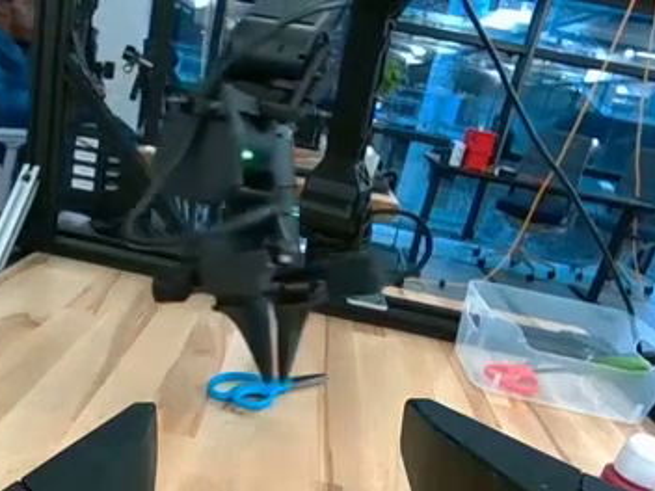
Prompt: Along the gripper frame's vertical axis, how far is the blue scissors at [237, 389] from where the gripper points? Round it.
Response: 7 inches down

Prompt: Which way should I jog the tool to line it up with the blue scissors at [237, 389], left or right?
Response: Left

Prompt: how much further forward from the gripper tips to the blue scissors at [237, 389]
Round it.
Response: 15 inches

